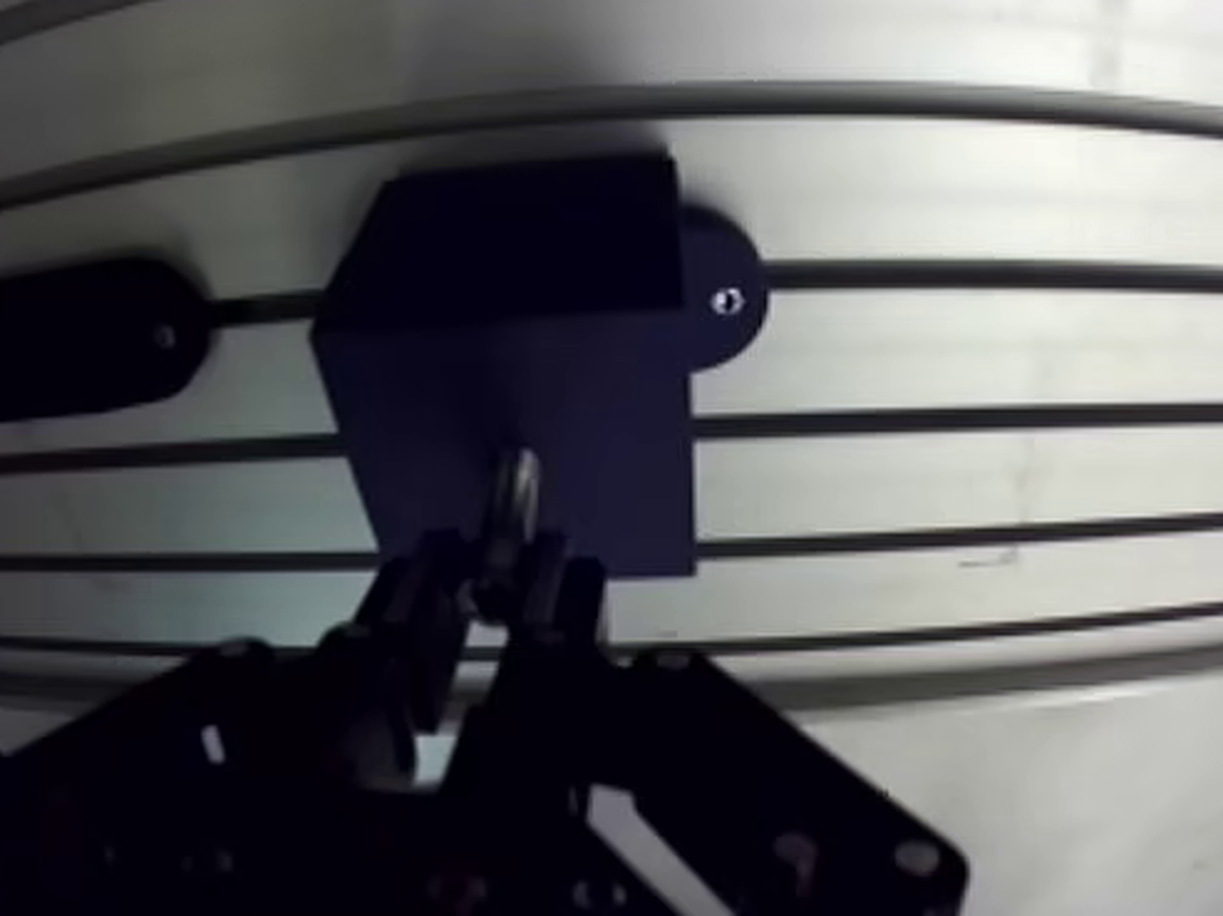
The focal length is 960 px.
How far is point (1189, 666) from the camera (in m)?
0.36
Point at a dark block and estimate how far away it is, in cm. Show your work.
Pixel: (499, 343)
Edge pixels: (321, 371), (691, 365)
Size in the image = √((691 − 321)² + (371 − 365)²) = 370 px
True size ≈ 7.4 cm
Depth = focal length × true size / size in the image = 960 × 7.4 / 370 = 19.2 cm
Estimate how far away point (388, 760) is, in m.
0.13
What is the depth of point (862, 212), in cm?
23.9
